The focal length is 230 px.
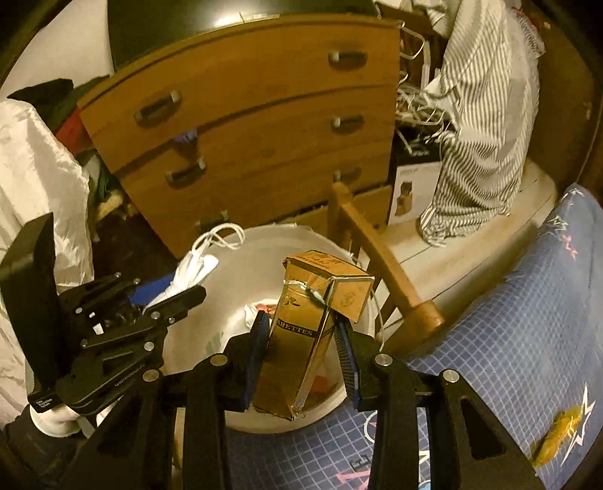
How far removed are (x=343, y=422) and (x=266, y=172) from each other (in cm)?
54.0

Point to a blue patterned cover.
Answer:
[509, 339]

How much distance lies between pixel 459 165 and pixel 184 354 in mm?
983

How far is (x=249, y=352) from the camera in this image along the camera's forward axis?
0.088 meters

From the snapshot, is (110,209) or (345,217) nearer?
(345,217)

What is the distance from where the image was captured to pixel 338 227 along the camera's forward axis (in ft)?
1.137

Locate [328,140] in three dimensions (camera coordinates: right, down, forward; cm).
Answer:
(7.2, -30.2, 54.1)

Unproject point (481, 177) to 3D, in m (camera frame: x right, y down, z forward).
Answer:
(0.775, -0.347, 0.730)

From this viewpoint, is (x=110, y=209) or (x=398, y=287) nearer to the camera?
(x=398, y=287)

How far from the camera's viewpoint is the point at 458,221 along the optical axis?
0.838m

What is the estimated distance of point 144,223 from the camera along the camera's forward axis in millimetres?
545

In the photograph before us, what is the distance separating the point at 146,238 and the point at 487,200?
4.567ft

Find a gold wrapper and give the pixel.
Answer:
(558, 437)

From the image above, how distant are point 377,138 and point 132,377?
71.4 centimetres

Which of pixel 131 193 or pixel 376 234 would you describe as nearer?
pixel 376 234

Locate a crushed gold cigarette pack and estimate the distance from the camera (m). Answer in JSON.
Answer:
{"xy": [309, 324], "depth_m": 0.098}

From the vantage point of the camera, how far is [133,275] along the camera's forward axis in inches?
25.70

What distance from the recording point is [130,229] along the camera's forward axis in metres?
0.533

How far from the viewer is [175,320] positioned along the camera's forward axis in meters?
0.140

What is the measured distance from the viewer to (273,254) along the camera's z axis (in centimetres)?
31.7
